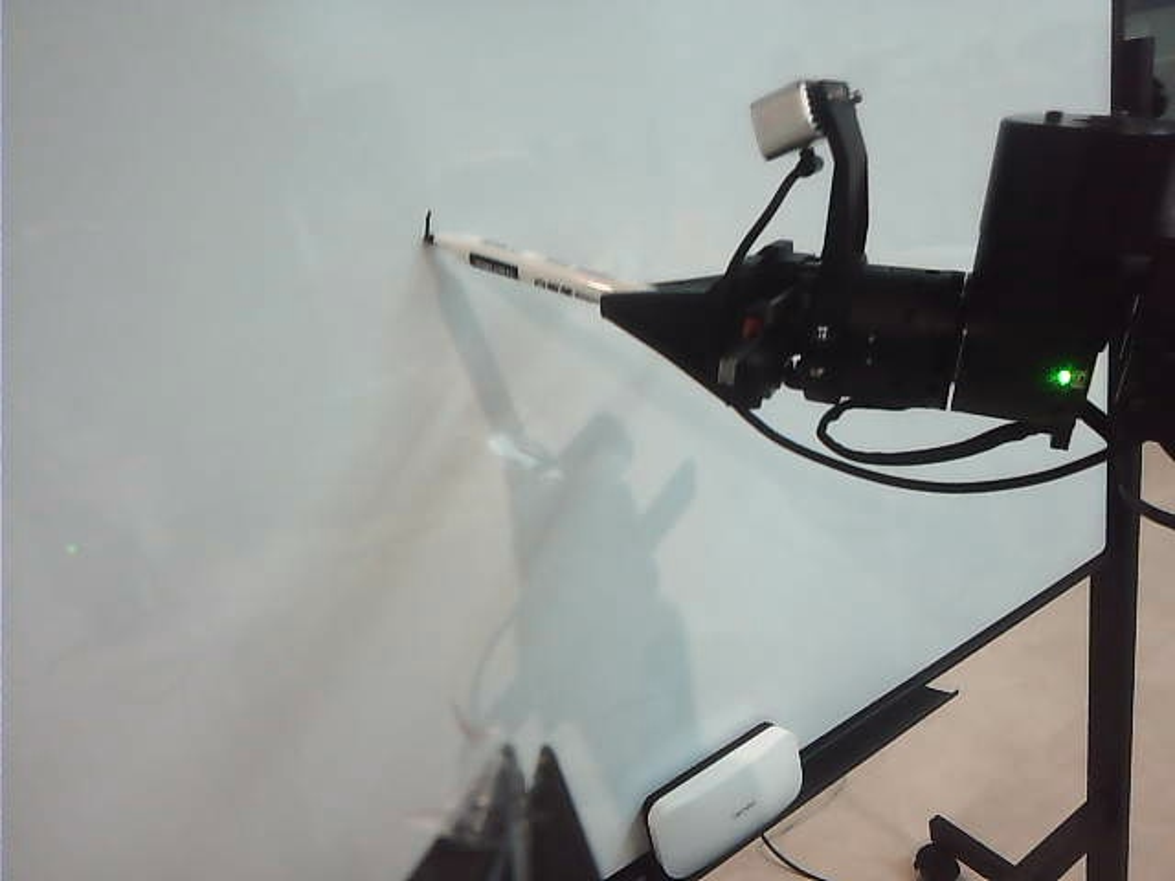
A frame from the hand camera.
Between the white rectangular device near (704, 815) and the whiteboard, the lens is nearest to the whiteboard.
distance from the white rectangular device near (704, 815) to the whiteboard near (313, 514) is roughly 35.0 cm
